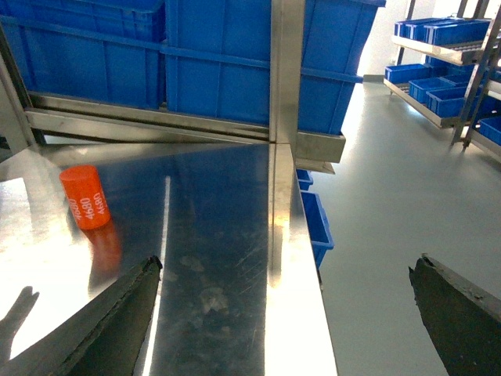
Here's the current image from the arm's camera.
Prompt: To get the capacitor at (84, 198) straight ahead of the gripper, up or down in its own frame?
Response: Down

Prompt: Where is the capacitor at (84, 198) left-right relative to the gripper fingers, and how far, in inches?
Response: Left: 9.8 in

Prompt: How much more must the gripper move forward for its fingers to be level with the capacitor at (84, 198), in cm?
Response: 29.0 cm

